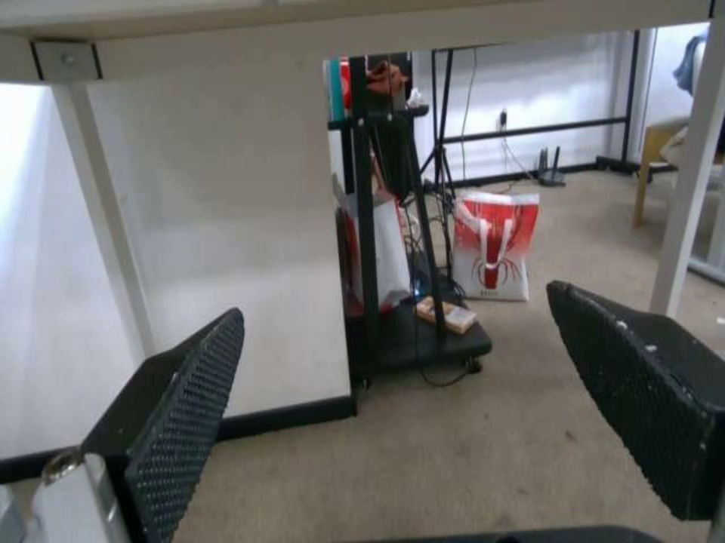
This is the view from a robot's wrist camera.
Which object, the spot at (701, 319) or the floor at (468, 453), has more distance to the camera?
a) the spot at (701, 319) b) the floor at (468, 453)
a
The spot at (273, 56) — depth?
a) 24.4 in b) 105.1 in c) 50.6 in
a
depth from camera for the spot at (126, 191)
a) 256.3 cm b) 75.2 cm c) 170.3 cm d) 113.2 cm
b
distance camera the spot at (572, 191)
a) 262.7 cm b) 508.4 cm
a
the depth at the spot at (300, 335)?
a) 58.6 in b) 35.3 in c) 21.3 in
b
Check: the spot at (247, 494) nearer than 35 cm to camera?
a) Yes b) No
b
